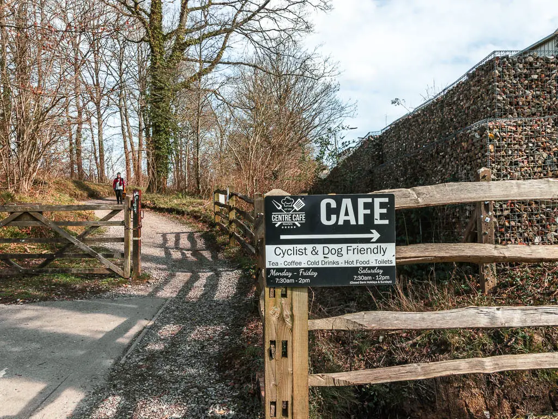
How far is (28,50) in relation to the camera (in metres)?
9.76

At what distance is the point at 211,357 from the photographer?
4.63 m

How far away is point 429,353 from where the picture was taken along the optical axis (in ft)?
14.5

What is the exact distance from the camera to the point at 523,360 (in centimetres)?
303

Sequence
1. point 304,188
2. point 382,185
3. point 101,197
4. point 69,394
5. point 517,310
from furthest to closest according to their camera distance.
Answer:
point 101,197 > point 304,188 > point 382,185 > point 69,394 > point 517,310

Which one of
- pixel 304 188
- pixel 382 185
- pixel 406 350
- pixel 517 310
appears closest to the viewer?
pixel 517 310

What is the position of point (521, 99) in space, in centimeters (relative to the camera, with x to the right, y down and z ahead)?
(371, -169, 616)

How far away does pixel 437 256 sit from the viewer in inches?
112

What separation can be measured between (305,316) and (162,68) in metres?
19.9

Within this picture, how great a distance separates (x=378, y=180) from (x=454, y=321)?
7983 millimetres

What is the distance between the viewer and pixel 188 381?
4.07m

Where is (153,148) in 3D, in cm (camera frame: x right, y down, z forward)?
(-692, -335, 2214)

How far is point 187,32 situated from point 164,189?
8075mm

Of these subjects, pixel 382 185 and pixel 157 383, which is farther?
pixel 382 185

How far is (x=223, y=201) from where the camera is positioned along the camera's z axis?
43.6 feet

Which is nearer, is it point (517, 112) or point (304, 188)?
point (517, 112)

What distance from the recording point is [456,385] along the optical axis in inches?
160

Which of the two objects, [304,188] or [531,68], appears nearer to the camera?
[531,68]

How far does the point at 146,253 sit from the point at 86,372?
637 centimetres

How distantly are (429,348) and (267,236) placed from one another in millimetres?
2896

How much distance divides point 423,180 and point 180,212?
38.8 ft

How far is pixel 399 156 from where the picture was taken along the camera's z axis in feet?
31.5

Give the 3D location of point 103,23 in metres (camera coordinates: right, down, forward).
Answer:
(-3.15, -3.34, 7.22)
